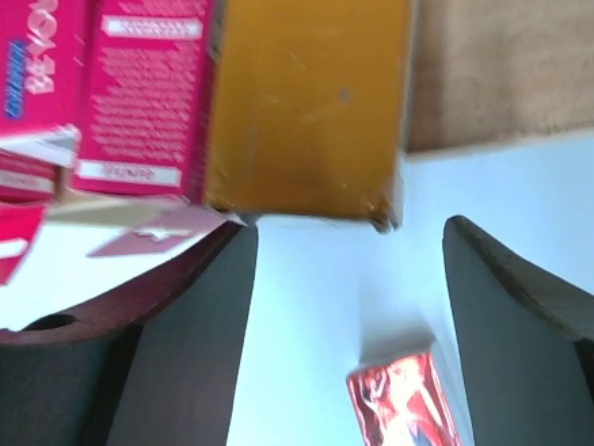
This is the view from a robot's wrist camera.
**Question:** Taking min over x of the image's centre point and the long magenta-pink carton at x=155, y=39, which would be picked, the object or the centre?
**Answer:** the object

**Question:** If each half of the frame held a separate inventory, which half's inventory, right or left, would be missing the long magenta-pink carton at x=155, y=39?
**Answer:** right

